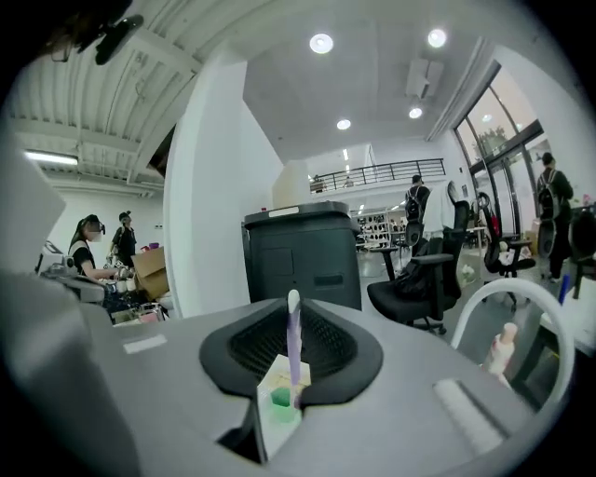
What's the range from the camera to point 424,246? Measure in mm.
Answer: That's 795 mm.
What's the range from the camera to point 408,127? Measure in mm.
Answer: That's 3903 mm.
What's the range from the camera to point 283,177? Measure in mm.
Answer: That's 2034 mm.
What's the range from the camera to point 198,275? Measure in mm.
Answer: That's 406 mm.
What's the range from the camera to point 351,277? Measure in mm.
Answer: That's 571 mm.
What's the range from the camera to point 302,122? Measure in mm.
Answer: That's 4362 mm.
